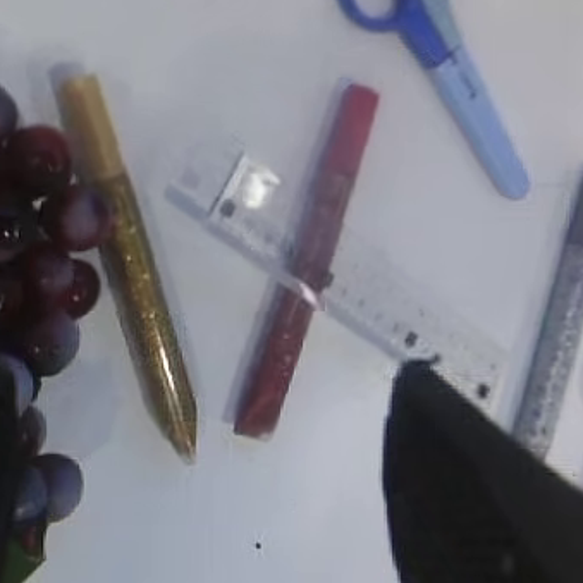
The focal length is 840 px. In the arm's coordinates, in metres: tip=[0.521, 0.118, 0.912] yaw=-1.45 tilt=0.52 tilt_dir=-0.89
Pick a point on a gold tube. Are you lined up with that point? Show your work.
Gold tube: pixel (128, 255)
Where the gripper would land: (23, 289)
Gap right in the image ≈ 0.042 m
Gap up in the image ≈ 0.000 m
Image right, in the arm's axes = (cos(yaw), sin(yaw)) = (cos(-1.45), sin(-1.45)) = (0.121, -0.993)
Image up, in the arm's axes = (-sin(yaw), cos(yaw)) = (0.993, 0.121)
Move = gap right × image right + gap up × image up = 0.042 × (0.121, -0.993) + 0.000 × (0.993, 0.121) = (0.005, -0.042) m
New position = tip + move = (0.521, 0.118) + (0.005, -0.042) = (0.526, 0.076) m
Length of the move = √(0.005² + (-0.042)²) = 0.042 m
Lined up (within 0.02 m)? 0.042 ≥ 0.02, so no
